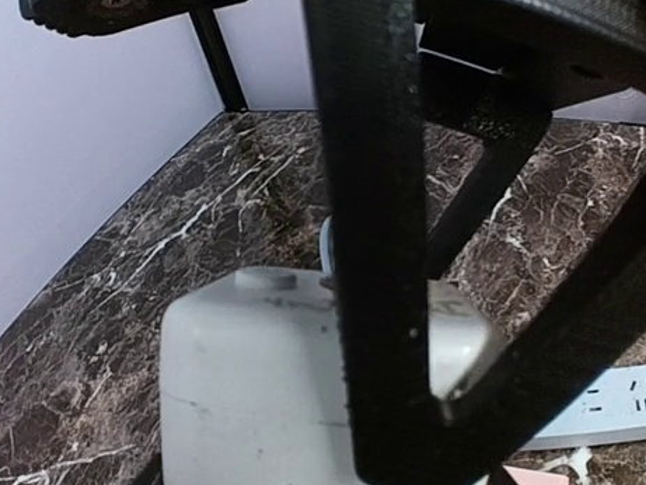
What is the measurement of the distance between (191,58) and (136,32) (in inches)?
4.80

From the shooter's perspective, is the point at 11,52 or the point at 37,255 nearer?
the point at 11,52

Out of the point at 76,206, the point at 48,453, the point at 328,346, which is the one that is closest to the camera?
the point at 328,346

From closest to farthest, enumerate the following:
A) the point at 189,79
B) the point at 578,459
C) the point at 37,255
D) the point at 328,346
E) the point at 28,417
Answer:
the point at 328,346
the point at 578,459
the point at 28,417
the point at 37,255
the point at 189,79

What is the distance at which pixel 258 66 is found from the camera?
78.7cm

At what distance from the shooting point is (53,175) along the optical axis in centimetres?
56.1

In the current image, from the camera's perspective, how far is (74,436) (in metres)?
0.359

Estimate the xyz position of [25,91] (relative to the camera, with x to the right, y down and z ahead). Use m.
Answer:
(-0.373, -0.186, 0.504)

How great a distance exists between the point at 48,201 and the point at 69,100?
138 mm

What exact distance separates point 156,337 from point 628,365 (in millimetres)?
400

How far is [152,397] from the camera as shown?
14.83 inches

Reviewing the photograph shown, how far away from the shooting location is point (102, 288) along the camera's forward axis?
50.6 centimetres

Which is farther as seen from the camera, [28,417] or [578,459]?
[28,417]

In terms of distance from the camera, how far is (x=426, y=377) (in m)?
0.054

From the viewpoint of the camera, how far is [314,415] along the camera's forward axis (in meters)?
0.066

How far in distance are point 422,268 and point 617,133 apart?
561 mm

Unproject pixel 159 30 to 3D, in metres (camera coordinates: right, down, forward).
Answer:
(-0.258, -0.333, 0.677)

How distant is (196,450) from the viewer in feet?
0.230

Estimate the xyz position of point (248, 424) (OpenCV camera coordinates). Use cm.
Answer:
(-1.1, 2.7, 6.8)

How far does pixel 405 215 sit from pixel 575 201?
0.447m

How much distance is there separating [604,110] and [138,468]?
64.7cm

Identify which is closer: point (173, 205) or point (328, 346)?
point (328, 346)

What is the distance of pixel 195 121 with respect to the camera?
0.779 meters
